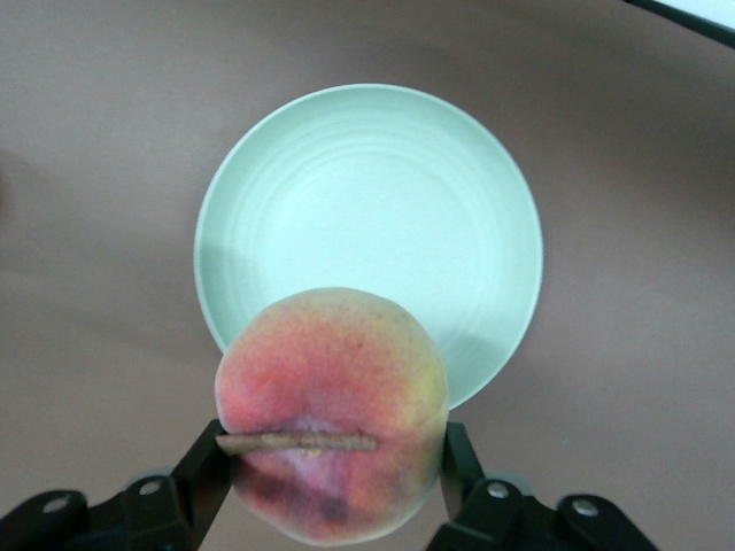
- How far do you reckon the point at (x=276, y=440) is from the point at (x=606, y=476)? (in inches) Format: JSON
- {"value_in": 12.1}
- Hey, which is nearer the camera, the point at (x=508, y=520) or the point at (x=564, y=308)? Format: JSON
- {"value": "point at (x=508, y=520)"}
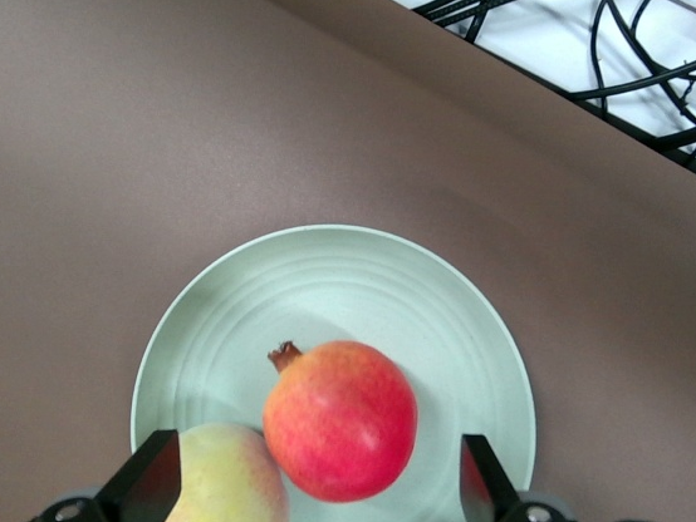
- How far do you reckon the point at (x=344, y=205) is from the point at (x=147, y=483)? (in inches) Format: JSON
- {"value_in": 8.2}
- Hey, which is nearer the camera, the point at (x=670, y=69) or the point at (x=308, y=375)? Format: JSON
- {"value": "point at (x=308, y=375)"}
